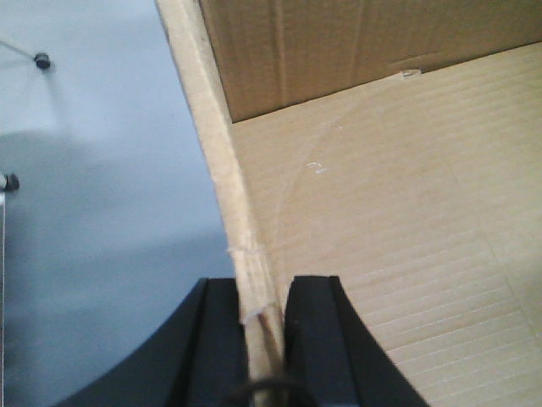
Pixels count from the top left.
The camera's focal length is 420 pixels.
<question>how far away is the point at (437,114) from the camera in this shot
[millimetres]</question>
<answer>325</answer>
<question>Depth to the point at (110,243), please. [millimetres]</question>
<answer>1037</answer>
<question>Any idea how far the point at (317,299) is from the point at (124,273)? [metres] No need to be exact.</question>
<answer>1.02</answer>
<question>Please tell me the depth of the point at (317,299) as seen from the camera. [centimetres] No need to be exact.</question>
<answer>10</answer>
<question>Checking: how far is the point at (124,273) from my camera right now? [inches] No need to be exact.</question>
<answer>41</answer>
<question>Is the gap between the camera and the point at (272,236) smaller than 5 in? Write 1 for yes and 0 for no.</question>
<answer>0</answer>
